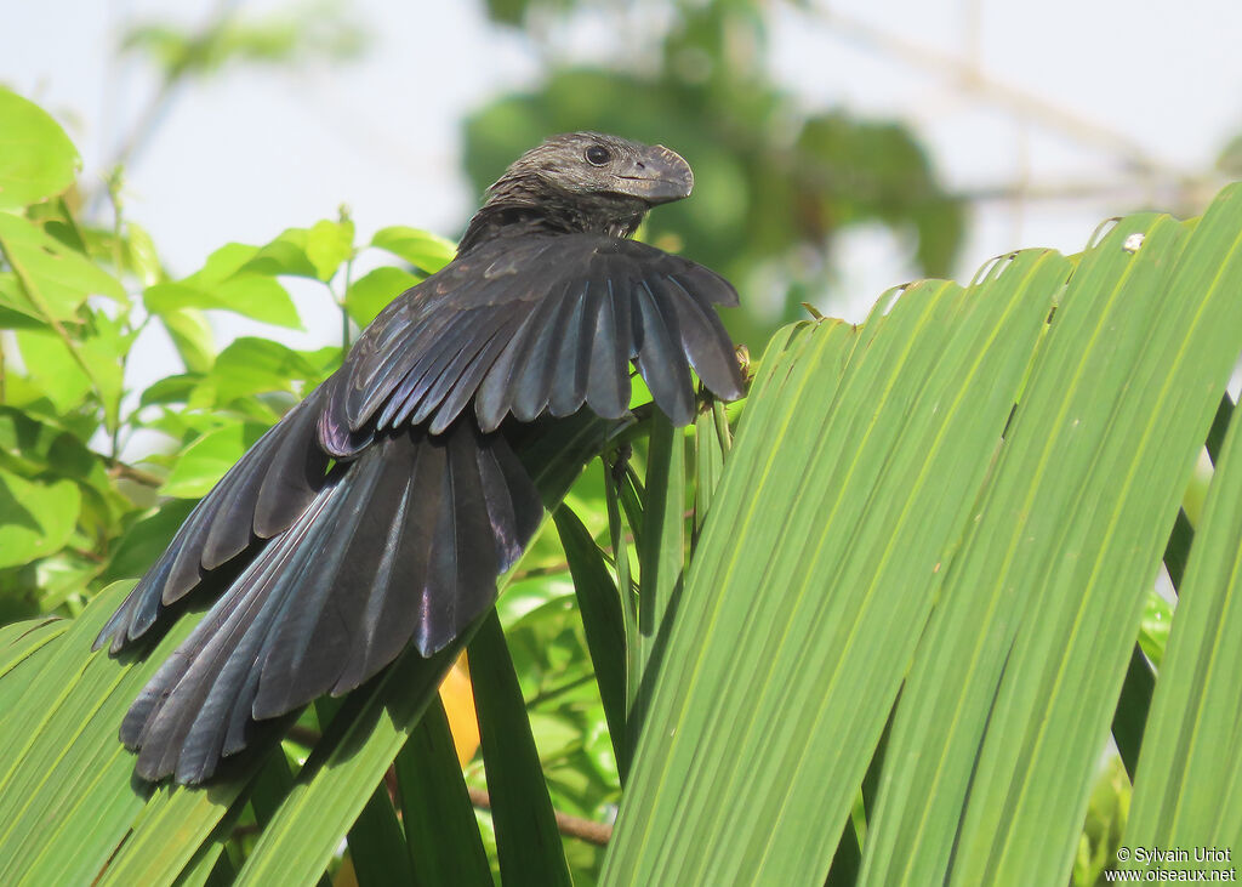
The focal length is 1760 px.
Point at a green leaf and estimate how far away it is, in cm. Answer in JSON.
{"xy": [600, 624], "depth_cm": 63.4}
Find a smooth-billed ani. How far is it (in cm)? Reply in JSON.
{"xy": [423, 451], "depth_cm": 65.6}
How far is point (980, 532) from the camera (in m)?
0.530
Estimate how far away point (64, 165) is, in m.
0.774
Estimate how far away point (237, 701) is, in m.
0.564
